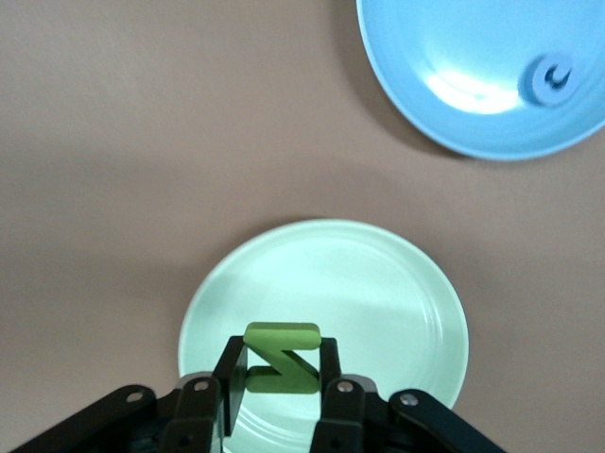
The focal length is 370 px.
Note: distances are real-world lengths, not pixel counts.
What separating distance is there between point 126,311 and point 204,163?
0.396 ft

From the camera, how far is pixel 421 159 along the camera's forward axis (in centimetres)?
25.2

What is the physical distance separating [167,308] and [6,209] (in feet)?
0.408

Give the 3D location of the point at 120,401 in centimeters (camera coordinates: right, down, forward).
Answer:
(-5.4, 5.0, 10.6)

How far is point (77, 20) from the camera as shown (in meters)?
0.223

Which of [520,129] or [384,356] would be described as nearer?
[520,129]

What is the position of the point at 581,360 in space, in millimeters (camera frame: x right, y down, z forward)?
(222, 105, 292)

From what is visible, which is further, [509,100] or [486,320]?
[486,320]

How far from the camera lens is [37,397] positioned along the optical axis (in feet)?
0.884

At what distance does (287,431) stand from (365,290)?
12.6 centimetres

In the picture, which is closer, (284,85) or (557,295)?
(284,85)

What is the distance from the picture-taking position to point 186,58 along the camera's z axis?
0.231m

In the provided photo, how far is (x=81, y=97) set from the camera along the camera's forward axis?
0.760 ft

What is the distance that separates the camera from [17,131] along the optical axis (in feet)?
0.766

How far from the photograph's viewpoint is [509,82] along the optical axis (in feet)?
0.786

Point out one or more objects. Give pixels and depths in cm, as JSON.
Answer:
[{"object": "green plate", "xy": [378, 283], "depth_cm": 26.1}]

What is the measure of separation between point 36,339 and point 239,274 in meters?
0.157

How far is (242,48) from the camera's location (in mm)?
232
